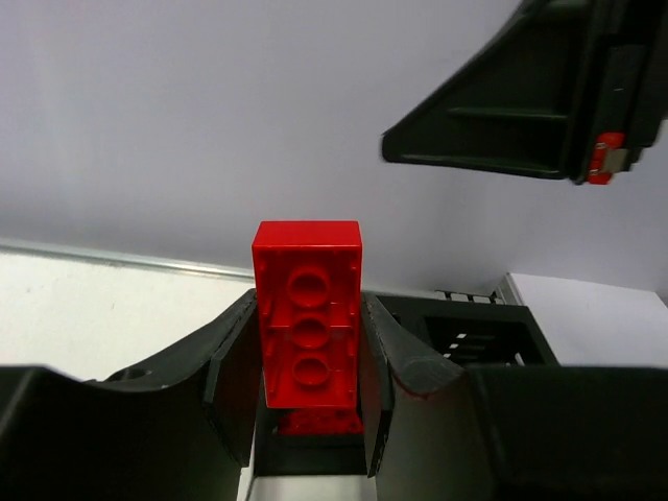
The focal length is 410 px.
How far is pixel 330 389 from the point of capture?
5.41 inches

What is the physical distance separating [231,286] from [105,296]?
4.46 inches

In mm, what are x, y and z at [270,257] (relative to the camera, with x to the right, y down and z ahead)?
(-16, 1, 118)

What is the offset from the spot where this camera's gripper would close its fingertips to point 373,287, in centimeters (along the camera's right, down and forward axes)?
(6.4, 2.4, 36.2)

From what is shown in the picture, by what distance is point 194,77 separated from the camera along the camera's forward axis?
13.38 inches

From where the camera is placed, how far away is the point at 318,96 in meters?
0.35

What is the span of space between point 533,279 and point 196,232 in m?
0.41

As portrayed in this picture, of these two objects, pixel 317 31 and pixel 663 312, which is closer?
pixel 317 31

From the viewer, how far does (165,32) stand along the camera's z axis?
0.32 m

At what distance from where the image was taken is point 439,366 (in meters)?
0.08

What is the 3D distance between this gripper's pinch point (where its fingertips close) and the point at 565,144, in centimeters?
12.1

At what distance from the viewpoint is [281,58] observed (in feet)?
1.09

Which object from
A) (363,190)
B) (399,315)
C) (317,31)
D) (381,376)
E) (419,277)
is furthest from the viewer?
(419,277)

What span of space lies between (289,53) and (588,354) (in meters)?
0.43

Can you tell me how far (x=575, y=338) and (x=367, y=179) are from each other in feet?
0.97

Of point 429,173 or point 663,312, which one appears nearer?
point 429,173

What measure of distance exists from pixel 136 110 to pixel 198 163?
2.73 inches

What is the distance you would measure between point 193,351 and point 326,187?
1.117 ft

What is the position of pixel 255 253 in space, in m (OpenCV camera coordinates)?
(-0.020, 0.000, 0.117)

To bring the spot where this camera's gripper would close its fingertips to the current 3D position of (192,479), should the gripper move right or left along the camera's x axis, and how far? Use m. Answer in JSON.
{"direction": "left", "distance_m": 0.019}

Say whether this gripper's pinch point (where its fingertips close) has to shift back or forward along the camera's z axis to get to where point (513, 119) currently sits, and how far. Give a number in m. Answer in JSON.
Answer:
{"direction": "forward", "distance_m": 0.025}

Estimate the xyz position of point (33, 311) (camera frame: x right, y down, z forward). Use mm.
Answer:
(-249, 49, 345)

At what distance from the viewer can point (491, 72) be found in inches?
6.65

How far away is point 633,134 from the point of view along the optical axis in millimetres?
149

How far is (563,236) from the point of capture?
475 millimetres

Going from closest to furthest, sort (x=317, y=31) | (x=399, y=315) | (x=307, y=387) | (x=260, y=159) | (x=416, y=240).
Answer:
(x=307, y=387) < (x=399, y=315) < (x=317, y=31) < (x=260, y=159) < (x=416, y=240)

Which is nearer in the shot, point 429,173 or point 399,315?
point 399,315
